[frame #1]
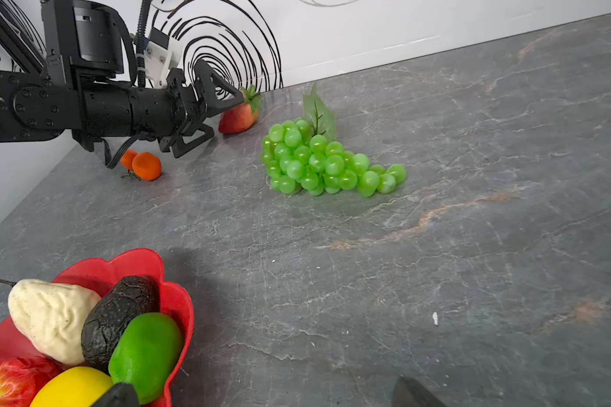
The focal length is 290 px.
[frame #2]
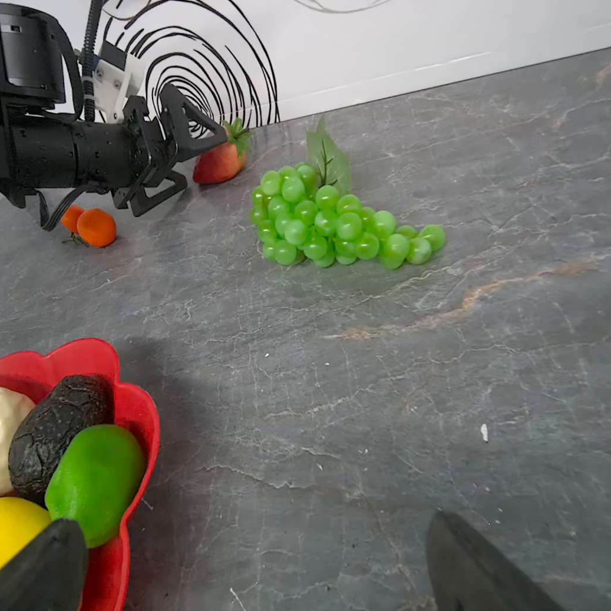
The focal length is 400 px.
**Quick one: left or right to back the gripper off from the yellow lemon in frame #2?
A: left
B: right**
B

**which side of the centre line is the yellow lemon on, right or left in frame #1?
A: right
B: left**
B

